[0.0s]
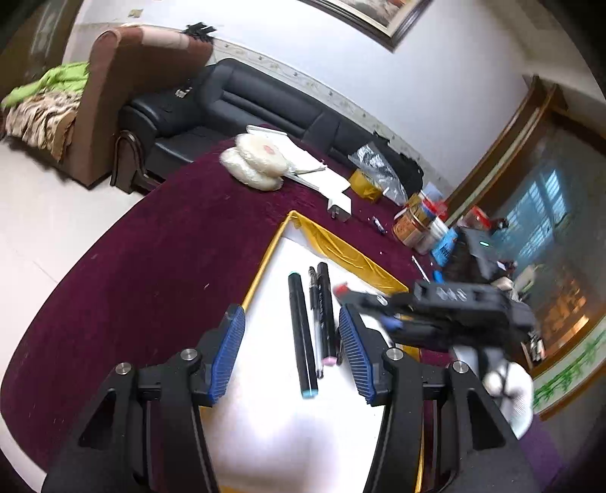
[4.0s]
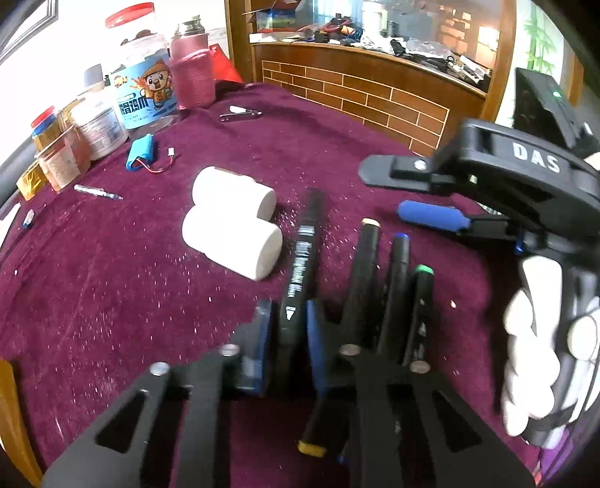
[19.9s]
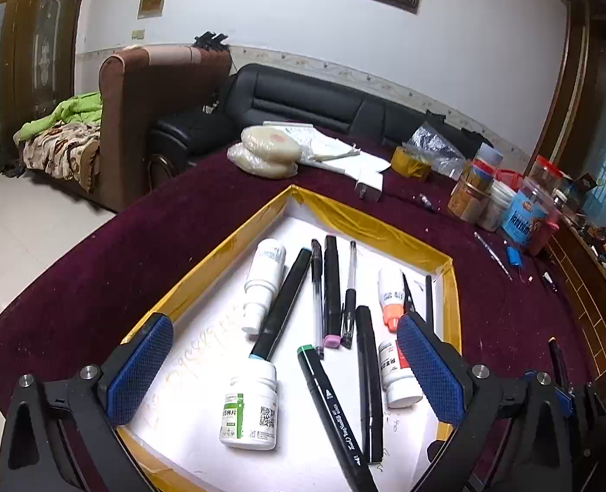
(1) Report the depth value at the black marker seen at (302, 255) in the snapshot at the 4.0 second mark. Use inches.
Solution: 5.5 in
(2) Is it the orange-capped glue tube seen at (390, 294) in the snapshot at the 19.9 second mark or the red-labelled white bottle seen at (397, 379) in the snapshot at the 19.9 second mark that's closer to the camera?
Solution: The red-labelled white bottle
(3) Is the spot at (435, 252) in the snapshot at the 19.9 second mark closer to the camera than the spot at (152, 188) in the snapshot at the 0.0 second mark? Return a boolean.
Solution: True
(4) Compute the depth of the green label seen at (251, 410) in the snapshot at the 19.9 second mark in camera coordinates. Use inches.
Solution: 5.1 in
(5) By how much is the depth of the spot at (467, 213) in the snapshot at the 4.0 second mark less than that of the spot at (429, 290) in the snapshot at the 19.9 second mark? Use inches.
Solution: 5.0 in
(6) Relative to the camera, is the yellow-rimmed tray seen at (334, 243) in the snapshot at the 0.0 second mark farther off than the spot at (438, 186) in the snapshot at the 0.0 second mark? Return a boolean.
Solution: False
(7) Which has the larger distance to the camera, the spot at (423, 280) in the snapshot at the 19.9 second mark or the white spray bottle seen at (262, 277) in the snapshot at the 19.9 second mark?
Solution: The spot at (423, 280) in the snapshot at the 19.9 second mark
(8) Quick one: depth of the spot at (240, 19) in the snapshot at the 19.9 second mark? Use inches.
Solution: 52.5 in
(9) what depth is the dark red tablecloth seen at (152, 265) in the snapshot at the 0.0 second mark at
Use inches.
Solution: 7.5 in
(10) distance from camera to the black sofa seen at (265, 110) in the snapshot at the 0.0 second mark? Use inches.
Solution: 51.6 in
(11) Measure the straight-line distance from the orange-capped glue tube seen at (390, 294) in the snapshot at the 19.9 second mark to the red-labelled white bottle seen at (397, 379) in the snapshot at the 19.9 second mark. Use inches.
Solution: 3.7 in
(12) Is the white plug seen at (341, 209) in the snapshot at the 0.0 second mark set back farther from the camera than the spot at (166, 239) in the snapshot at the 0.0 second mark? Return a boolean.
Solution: True
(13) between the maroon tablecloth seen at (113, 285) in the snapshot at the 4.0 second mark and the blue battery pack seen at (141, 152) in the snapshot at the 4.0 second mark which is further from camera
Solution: The blue battery pack
